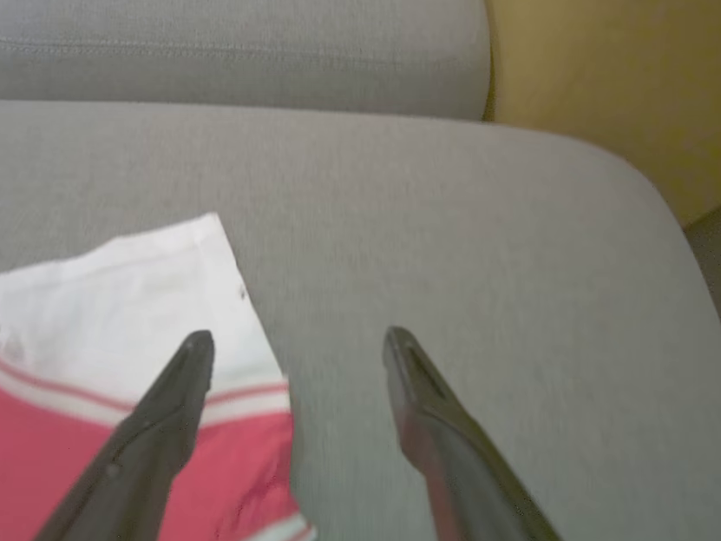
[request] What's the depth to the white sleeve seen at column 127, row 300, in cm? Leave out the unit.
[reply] 23.0
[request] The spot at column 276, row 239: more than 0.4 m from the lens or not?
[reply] No.
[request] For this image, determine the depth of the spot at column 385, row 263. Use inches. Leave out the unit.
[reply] 10.8
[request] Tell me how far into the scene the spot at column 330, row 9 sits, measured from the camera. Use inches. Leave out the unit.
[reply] 17.4
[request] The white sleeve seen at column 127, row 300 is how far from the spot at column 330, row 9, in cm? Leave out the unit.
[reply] 36.1
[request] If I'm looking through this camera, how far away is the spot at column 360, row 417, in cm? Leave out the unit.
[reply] 22.5
